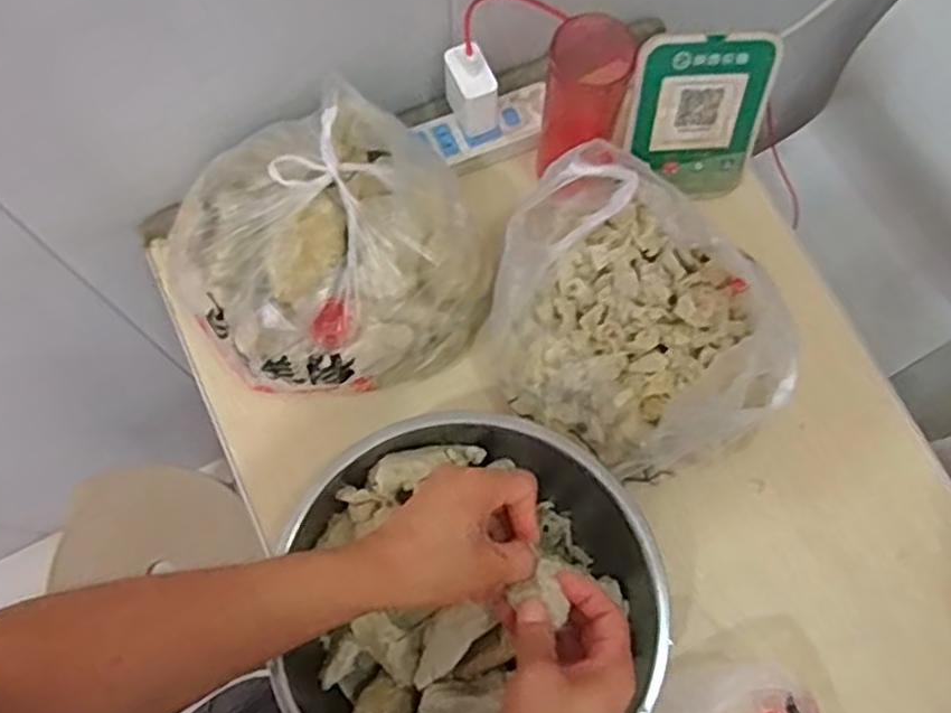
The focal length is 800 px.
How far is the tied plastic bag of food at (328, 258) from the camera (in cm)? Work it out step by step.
Opposite edges: (168, 253), (485, 255)
Real size ≈ 25.1 cm
Size in the image = √((485 - 168)² + (255 - 253)²) = 317 px
Distance = focal length · real size / size in the image = 800 · 25.1 / 317 = 63.3 cm
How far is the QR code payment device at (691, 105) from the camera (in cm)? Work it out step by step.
Opposite edges: (701, 34), (701, 198)
Real size ≈ 14.0 cm
Size in the image = 198 - 34 = 164 px
Distance = focal length · real size / size in the image = 800 · 14.0 / 164 = 68.3 cm
